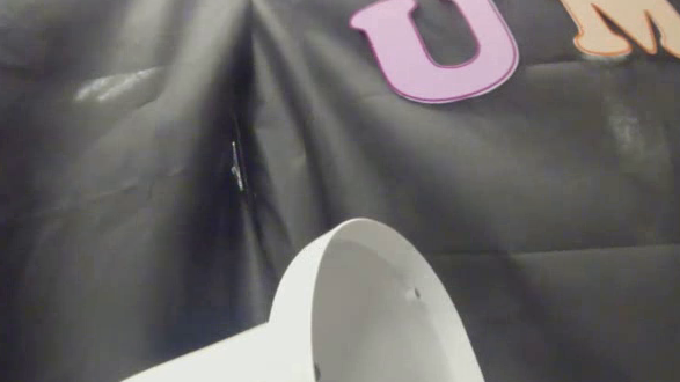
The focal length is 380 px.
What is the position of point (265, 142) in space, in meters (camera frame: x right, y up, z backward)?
(-0.146, 0.116, -0.756)

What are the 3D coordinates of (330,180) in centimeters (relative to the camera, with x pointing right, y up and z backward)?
(-1.8, 2.6, -76.2)

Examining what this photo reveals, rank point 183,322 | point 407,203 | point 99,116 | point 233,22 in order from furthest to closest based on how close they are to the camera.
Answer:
point 233,22, point 407,203, point 99,116, point 183,322

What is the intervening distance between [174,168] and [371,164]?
1.212 feet

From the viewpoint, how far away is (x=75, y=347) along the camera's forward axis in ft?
1.226

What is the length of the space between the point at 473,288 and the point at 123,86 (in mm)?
764

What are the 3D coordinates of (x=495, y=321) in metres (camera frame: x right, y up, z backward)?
(0.281, -0.250, -0.600)

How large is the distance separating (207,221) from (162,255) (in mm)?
112

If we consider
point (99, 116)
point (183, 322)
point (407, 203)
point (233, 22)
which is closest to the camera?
point (183, 322)

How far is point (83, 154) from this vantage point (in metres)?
0.507

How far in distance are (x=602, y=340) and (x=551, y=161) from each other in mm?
363

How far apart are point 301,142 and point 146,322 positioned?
0.487 meters

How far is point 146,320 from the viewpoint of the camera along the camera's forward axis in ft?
1.471

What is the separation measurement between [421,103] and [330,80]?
21.2cm

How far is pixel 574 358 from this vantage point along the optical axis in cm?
51.2

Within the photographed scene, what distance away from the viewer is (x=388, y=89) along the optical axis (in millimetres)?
756

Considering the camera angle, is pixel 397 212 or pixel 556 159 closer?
pixel 556 159

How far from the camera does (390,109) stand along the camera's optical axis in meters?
0.747

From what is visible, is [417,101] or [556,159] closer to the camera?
[556,159]

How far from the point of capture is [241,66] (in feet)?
2.598

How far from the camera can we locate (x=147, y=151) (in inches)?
22.35

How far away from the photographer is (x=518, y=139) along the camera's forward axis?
0.617m
